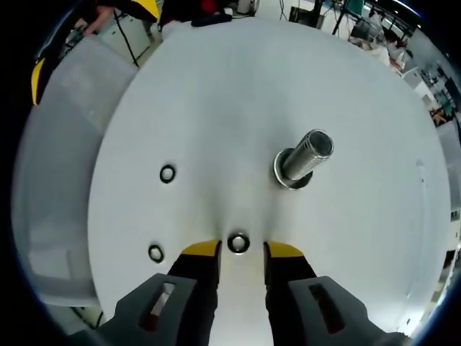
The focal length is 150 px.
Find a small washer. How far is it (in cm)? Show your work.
Pixel: (238, 241)
Edges: (227, 243), (249, 243)
Size in the image = 249 - 227 = 22 px
Real size: about 1.8 cm
Distance = focal length * real size / size in the image = 150 * 1.8 / 22 = 12.3 cm
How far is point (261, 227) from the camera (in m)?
0.125
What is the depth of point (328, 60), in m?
0.194
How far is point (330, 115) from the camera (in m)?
0.155
